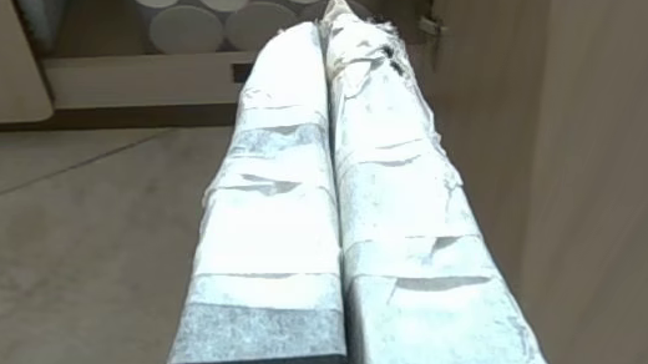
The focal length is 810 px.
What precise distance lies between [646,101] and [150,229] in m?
0.56

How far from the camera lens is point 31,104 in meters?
0.83

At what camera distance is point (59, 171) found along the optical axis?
2.899 ft

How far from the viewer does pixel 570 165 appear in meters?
0.51

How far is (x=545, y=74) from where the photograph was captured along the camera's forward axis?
52.2cm

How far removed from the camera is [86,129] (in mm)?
915

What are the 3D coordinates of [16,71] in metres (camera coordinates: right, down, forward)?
(-0.316, -0.112, 0.788)

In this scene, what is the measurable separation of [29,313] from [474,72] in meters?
0.49

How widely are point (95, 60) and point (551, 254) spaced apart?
0.50 m

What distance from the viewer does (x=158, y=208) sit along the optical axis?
0.86 meters

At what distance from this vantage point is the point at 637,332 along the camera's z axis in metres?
0.46

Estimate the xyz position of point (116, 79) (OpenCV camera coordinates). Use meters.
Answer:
(-0.225, -0.111, 0.842)

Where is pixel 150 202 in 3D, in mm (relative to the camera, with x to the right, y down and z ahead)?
(-191, 21, 864)

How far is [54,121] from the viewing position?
90.5cm

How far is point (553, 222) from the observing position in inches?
21.68
